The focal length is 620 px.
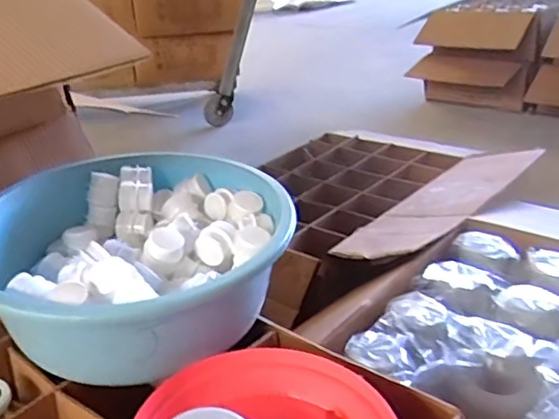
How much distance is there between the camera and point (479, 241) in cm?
117.8

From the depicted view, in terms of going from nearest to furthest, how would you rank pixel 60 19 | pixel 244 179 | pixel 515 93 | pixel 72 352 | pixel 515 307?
pixel 72 352
pixel 60 19
pixel 244 179
pixel 515 307
pixel 515 93

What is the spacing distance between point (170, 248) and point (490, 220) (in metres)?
0.808

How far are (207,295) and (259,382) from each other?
0.108 meters

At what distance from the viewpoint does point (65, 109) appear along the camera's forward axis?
864 millimetres

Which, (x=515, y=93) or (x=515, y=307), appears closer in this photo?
(x=515, y=307)

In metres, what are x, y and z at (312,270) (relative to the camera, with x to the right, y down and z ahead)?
(0.067, 0.125, 1.262)

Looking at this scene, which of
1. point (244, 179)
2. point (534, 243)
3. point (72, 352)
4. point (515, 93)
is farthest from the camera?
point (515, 93)

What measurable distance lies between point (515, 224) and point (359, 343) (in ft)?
1.755

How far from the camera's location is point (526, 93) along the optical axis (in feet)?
8.273

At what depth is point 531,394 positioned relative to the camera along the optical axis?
0.904 metres

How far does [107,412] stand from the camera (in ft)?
1.991

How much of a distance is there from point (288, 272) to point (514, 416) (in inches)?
20.16

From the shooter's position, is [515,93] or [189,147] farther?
[189,147]

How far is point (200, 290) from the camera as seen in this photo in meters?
0.579

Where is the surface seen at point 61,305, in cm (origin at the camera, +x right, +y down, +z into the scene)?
(-19.7, 8.7, 55.2)

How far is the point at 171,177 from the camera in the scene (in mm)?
842

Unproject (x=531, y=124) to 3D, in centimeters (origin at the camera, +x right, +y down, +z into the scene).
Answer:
(111.6, -37.5, 275.5)

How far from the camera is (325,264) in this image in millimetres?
1257

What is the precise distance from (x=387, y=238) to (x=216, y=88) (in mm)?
1735

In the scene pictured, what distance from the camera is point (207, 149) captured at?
2955 millimetres

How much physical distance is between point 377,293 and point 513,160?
689 millimetres

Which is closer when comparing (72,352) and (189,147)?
(72,352)
